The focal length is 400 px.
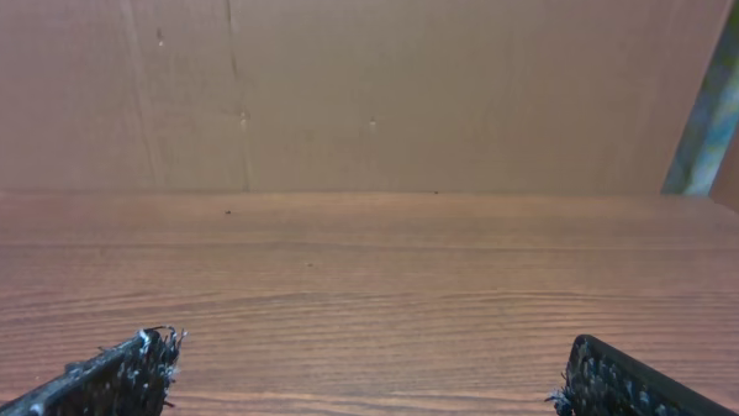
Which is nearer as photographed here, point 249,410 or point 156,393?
point 156,393

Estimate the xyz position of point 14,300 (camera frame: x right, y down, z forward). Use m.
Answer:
(-0.350, 0.091, 0.397)

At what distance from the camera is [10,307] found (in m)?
0.388

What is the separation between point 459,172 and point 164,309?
44.1 cm

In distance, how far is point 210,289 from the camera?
0.412 meters

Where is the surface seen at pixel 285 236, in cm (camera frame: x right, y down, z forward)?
(-10.6, 3.6, 51.1)

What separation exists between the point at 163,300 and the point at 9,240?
0.275 meters

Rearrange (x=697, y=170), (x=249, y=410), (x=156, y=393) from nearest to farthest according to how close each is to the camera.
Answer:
(x=156, y=393) < (x=249, y=410) < (x=697, y=170)

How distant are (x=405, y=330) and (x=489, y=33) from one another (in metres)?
0.413

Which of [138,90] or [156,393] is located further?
[138,90]

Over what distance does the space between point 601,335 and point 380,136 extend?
0.384 metres

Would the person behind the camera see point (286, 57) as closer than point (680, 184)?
Yes

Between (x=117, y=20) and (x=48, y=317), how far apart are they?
0.393 metres

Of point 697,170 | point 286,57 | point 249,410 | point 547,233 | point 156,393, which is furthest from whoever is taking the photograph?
point 697,170

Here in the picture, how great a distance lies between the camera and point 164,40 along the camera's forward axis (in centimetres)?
54.9

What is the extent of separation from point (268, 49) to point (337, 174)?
20.3cm

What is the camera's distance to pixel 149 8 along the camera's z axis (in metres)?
0.533

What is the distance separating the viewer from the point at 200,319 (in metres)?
0.373

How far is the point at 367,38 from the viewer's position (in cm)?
54.5

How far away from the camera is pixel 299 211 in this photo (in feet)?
1.881

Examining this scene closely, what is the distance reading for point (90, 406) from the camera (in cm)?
7.1

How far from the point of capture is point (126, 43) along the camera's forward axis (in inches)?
21.69

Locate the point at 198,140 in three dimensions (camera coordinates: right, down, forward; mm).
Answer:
(-259, -103, 606)
